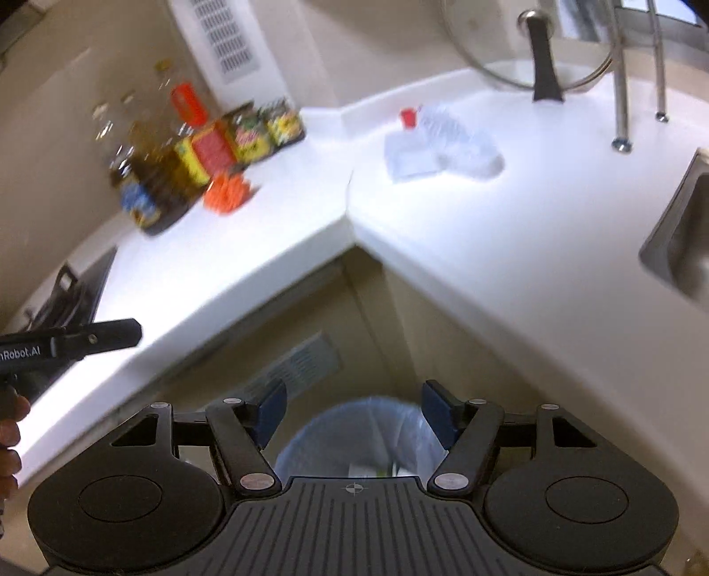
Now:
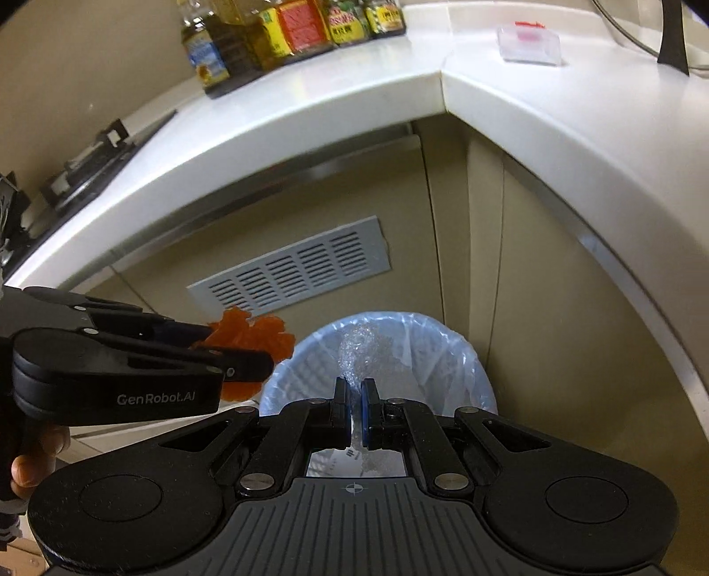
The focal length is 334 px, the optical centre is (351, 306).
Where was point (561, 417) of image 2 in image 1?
hidden
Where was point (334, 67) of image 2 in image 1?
[255, 204]
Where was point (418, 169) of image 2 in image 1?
[345, 289]
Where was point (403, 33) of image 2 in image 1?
[304, 139]
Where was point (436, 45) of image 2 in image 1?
[336, 161]
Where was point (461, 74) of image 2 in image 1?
[364, 213]
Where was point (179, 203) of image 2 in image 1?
[167, 363]
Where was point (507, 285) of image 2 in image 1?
[438, 356]
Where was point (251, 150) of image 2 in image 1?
[215, 314]
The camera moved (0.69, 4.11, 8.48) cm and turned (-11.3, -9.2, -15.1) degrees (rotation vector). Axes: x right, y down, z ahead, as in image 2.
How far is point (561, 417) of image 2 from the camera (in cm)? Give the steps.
Same point in image 1: hidden, so can't triangulate
Depth by eye: about 23.6 cm
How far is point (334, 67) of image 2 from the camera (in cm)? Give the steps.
Same point in image 1: (255, 204)
Lens distortion: too large to triangulate
Depth by eye: about 32.6 cm
